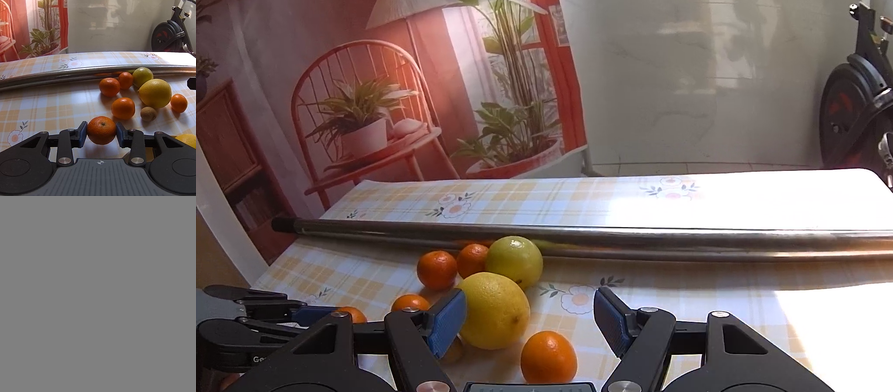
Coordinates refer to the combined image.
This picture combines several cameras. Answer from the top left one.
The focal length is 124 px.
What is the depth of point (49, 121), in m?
0.188
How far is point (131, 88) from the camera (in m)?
0.259
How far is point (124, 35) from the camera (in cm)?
131.5
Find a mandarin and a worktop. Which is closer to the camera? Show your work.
Mandarin: pixel (101, 130), depth ≈ 12.6 cm
Worktop: pixel (37, 102), depth ≈ 21.2 cm
Comparison: 12.6 < 21.2
Answer: mandarin
